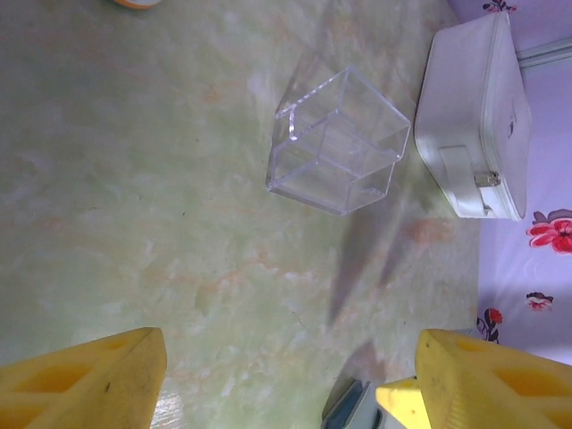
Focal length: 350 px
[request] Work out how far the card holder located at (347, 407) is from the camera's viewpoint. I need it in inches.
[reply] 13.1
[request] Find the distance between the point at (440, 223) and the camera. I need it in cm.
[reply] 54.3
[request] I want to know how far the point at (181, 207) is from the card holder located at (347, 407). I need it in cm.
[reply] 25.3
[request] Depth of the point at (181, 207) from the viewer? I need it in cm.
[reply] 21.3
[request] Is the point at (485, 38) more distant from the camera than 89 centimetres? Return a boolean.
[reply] False
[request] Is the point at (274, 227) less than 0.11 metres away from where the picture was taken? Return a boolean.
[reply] False
